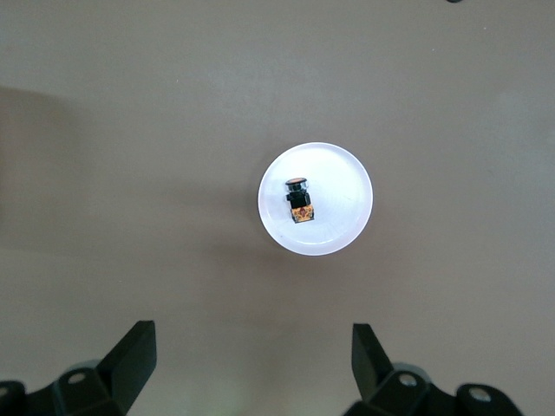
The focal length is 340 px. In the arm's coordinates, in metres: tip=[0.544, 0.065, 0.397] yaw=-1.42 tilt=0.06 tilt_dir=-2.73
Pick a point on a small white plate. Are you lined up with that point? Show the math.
Small white plate: pixel (342, 204)
Where the gripper would land: (266, 203)
Gap right in the picture ≈ 0.124 m
Gap up in the picture ≈ -0.004 m
Picture right, in the arm's axes = (cos(yaw), sin(yaw)) = (cos(-1.42), sin(-1.42)) = (0.150, -0.989)
Picture up, in the arm's axes = (-sin(yaw), cos(yaw)) = (0.989, 0.150)
Move = gap right * picture right + gap up * picture up = 0.124 * (0.150, -0.989) + (-0.004) * (0.989, 0.150) = (0.015, -0.123) m
Target = tip + move = (0.544, 0.065) + (0.015, -0.123) = (0.559, -0.058) m
Length of the move = sqrt(0.015^2 + (-0.123)^2) = 0.124 m
Lined up (within 0.02 m)? 0.124 >= 0.02, so no
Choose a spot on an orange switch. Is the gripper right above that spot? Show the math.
Orange switch: pixel (299, 197)
Where the gripper would land: (266, 203)
Gap right in the picture ≈ 0.052 m
Gap up in the picture ≈ 0.013 m
Picture right, in the arm's axes = (cos(yaw), sin(yaw)) = (cos(-1.42), sin(-1.42)) = (0.150, -0.989)
Picture up, in the arm's axes = (-sin(yaw), cos(yaw)) = (0.989, 0.150)
Move = gap right * picture right + gap up * picture up = 0.052 * (0.150, -0.989) + 0.013 * (0.989, 0.150) = (0.021, -0.049) m
Target = tip + move = (0.544, 0.065) + (0.021, -0.049) = (0.565, 0.016) m
Length of the move = sqrt(0.021^2 + (-0.049)^2) = 0.053 m
Lined up (within 0.02 m)? 0.053 >= 0.02, so no
